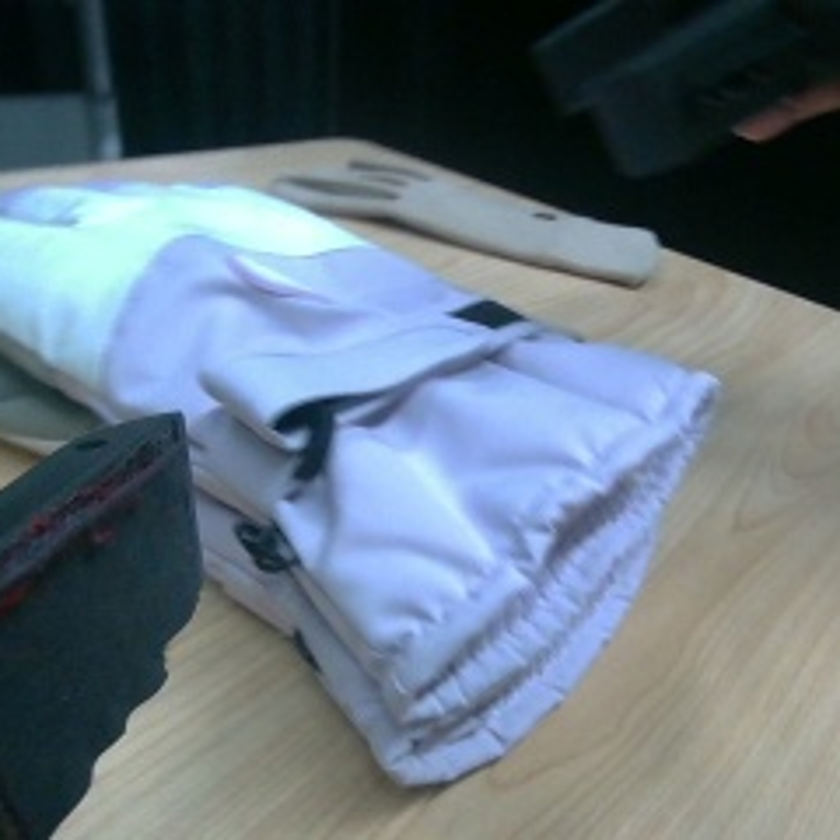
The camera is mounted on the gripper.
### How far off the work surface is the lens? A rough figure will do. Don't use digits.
fifteen centimetres

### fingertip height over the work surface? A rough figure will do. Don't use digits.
nine centimetres

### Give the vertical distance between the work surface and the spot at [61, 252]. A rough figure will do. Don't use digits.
six centimetres

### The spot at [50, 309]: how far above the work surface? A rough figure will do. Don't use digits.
five centimetres

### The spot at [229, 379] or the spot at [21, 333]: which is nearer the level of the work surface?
the spot at [21, 333]

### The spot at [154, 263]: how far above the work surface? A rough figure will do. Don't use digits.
seven centimetres

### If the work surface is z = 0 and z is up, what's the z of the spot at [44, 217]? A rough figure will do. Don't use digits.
seven centimetres

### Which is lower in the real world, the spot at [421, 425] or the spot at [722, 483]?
the spot at [722, 483]

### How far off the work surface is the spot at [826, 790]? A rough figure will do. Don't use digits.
zero centimetres

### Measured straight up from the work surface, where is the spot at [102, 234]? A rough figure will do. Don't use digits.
seven centimetres

